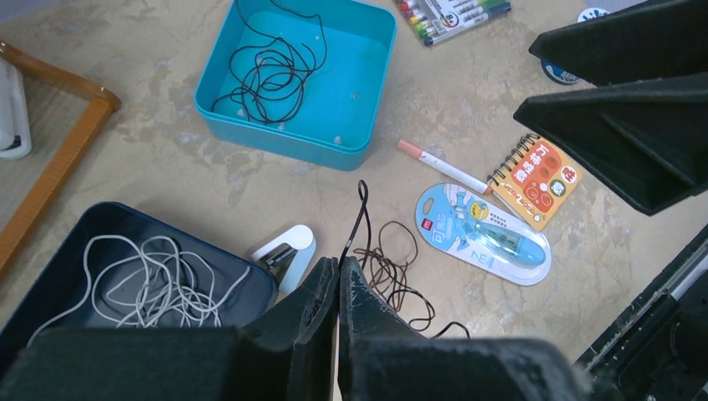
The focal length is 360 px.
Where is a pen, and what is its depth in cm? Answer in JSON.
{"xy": [442, 167], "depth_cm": 42.3}
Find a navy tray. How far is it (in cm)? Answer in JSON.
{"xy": [70, 269], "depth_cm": 33.4}
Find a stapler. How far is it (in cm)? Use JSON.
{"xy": [284, 251], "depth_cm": 36.4}
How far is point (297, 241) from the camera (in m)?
0.364
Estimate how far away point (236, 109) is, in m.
0.417
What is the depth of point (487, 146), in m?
0.446
